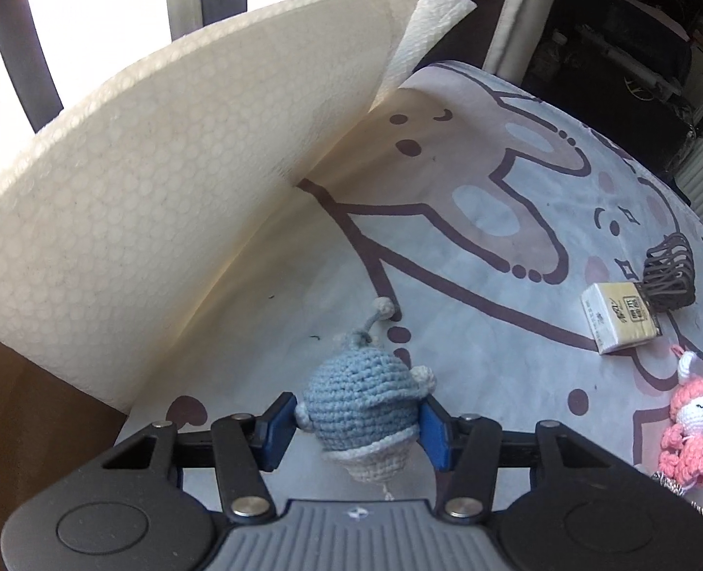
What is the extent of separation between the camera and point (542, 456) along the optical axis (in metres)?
0.072

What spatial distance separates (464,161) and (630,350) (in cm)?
23.4

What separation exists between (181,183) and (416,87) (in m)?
0.352

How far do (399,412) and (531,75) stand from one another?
32.70 inches

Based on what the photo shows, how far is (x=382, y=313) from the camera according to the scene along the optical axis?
233 millimetres

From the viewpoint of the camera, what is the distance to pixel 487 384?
218 millimetres

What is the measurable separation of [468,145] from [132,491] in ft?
1.245

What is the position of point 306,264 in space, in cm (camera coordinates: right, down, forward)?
(-3.2, -1.5, 25.2)

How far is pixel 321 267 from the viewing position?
0.824ft

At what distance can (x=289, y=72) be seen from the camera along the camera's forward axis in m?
0.180

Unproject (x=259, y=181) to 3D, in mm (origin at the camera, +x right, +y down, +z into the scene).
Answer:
(-57, -66, 215)

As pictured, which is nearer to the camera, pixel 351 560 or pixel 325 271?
pixel 351 560

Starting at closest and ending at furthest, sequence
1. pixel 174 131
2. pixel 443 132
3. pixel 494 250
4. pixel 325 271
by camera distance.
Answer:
pixel 174 131 < pixel 325 271 < pixel 494 250 < pixel 443 132

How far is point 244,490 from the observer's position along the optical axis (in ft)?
0.206

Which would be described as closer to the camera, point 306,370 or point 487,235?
point 306,370

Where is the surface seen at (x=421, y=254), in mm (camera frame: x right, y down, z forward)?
(51, -23, 264)

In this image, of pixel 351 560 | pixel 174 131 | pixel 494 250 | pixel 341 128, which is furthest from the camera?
pixel 341 128

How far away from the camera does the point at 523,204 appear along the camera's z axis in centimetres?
30.6

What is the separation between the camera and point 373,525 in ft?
0.173

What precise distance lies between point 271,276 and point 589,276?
0.885ft

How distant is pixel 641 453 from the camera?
0.199 metres

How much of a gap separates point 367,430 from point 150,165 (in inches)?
5.50

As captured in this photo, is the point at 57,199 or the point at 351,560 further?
the point at 57,199
